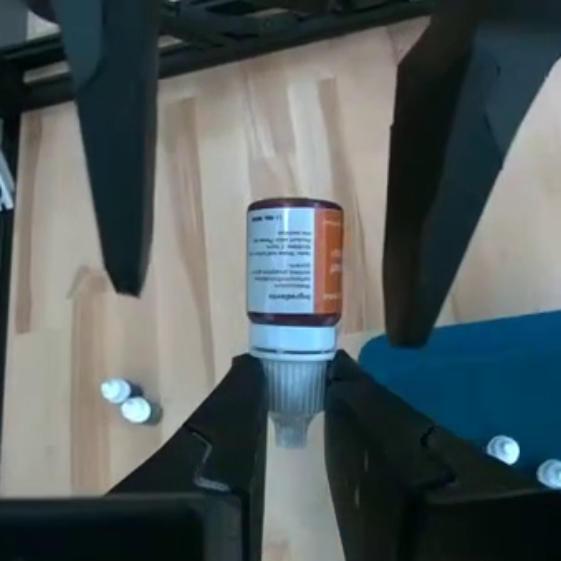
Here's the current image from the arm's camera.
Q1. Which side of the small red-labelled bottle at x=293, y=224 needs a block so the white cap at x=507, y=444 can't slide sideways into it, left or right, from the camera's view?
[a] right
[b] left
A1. a

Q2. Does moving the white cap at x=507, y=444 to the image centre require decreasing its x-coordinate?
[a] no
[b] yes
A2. b

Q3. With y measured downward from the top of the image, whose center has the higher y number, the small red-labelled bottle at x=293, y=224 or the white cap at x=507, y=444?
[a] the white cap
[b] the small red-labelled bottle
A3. a

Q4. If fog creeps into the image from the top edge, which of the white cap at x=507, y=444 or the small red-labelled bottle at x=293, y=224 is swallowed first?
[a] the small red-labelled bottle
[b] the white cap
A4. a

